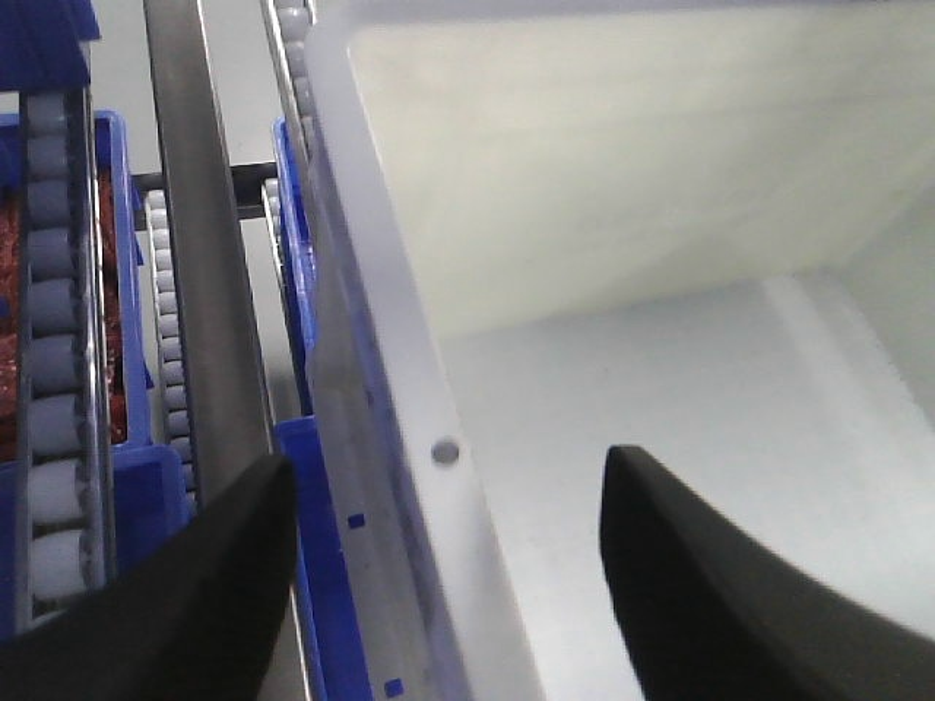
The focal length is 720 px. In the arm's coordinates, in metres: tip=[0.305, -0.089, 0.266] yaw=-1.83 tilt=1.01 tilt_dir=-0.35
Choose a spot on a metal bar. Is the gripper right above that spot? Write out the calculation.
Metal bar: at (228, 405)
Where the gripper would land: (410, 593)
Error right in the picture ≈ -0.077 m
Error up in the picture ≈ 0.134 m
Picture right, in the arm's axes = (cos(yaw), sin(yaw)) = (cos(-1.83), sin(-1.83)) = (-0.256, -0.967)
Picture up, in the arm's axes = (-sin(yaw), cos(yaw)) = (0.967, -0.256)
Move = error right × picture right + error up × picture up = -0.077 × (-0.256, -0.967) + 0.134 × (0.967, -0.256) = (0.149, 0.040) m
Goal = tip + move = (0.305, -0.089) + (0.149, 0.040) = (0.454, -0.049) m
Distance to move = √(0.149² + 0.040²) = 0.154 m
Lined up (within 0.02 m)? 0.154 ≥ 0.02, so no
